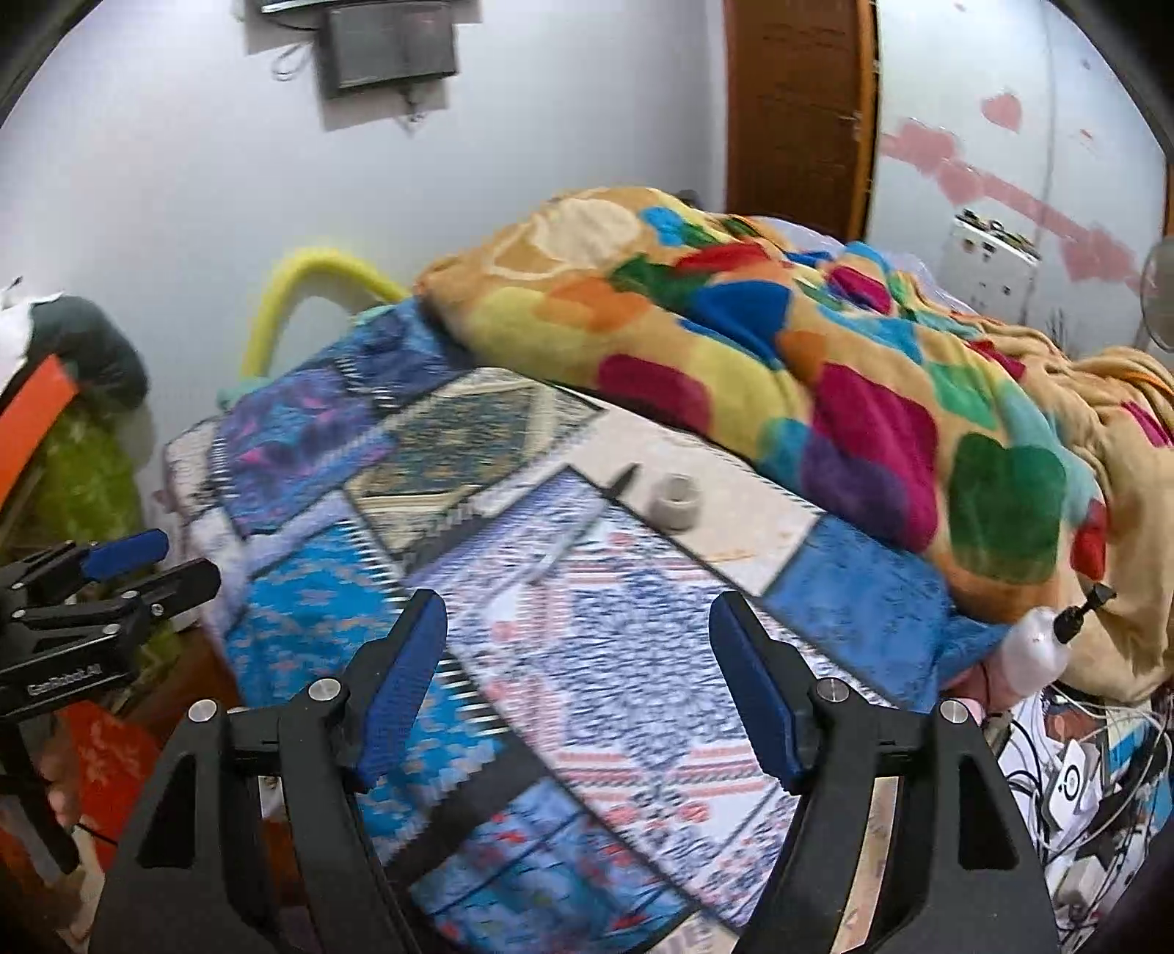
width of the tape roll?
About 3.6 cm
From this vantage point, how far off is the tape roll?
About 31.6 cm
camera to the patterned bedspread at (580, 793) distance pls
About 20.8 cm
